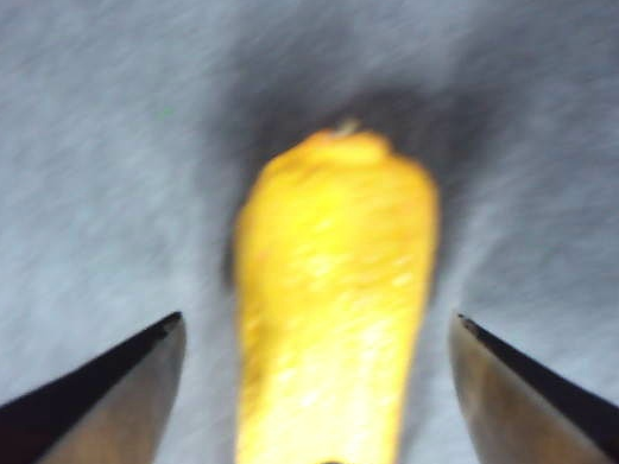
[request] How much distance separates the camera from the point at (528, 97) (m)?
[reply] about 0.125 m
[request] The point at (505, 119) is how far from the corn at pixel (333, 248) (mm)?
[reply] about 55 mm
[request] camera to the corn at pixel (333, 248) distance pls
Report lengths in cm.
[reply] about 10.9 cm
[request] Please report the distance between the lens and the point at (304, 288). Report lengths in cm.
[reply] about 11.3 cm
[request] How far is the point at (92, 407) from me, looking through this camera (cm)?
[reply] about 8.6 cm
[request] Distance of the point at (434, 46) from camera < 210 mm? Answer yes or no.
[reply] yes
